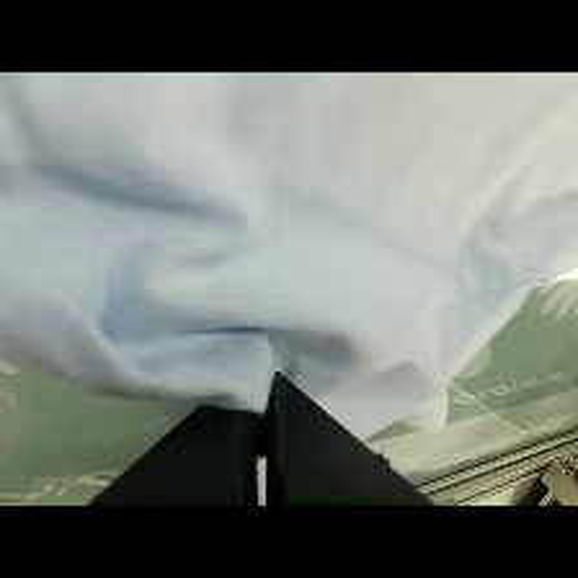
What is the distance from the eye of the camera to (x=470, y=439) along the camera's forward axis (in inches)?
14.83

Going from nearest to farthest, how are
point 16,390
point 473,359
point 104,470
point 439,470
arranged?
point 16,390
point 104,470
point 473,359
point 439,470

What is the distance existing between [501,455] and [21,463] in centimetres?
33.6

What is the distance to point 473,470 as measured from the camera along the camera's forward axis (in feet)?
1.348

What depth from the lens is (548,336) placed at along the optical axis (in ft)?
1.131

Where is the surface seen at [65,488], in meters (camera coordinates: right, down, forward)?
(-0.067, 0.062, 0.204)

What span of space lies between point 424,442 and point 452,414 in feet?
0.074

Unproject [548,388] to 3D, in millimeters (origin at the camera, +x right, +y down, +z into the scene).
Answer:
(176, 56, 391)

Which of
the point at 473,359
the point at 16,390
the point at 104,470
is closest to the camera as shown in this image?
the point at 16,390

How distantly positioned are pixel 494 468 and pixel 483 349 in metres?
0.156

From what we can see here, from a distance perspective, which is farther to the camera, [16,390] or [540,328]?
[540,328]

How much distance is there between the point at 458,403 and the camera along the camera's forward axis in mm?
334

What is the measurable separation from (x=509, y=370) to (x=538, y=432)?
117 millimetres

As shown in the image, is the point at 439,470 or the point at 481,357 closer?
the point at 481,357

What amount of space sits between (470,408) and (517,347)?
4.4cm

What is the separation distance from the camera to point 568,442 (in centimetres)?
46.4

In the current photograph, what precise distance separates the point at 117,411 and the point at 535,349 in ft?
0.814

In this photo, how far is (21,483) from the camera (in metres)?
0.192

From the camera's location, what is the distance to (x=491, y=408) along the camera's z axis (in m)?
0.364

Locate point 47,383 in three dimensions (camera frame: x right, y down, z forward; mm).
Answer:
(-62, 23, 173)

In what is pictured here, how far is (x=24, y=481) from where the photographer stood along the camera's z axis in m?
0.192

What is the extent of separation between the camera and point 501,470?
1.418ft
